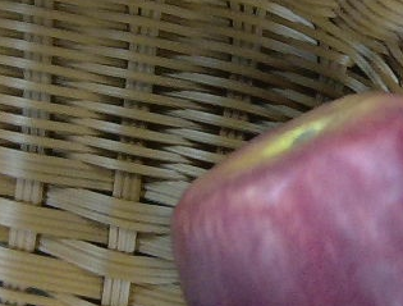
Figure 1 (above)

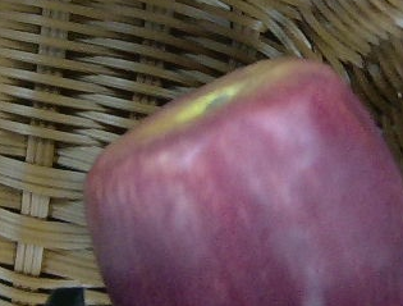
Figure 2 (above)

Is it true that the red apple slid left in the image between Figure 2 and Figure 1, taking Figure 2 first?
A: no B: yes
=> A
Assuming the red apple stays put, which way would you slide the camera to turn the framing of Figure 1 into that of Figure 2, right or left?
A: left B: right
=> B
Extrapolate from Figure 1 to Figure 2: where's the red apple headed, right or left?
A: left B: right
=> A
